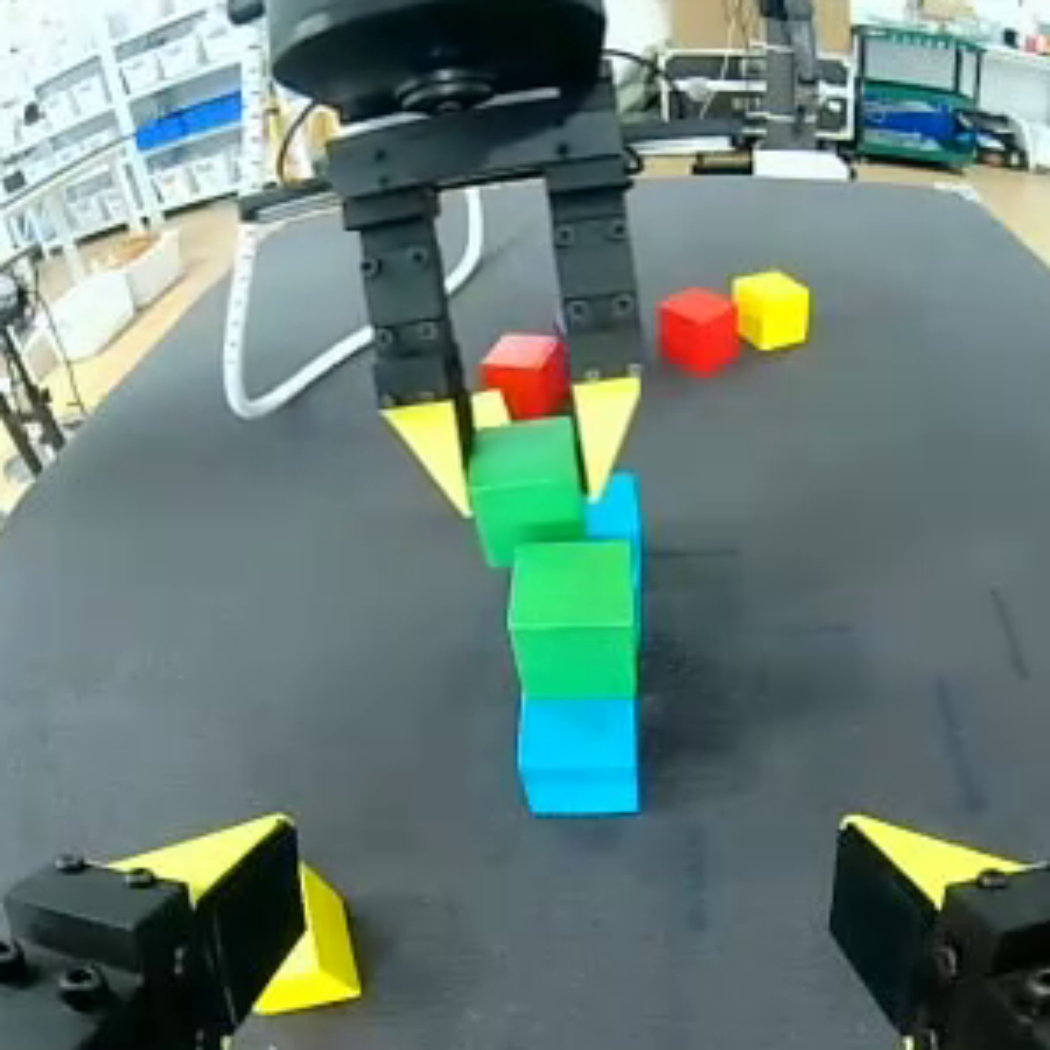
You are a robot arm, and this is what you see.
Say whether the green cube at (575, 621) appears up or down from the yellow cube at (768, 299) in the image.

down

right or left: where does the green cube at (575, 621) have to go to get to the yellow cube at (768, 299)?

right

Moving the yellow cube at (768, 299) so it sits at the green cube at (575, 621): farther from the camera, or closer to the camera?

closer

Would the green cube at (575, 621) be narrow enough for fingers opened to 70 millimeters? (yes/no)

yes

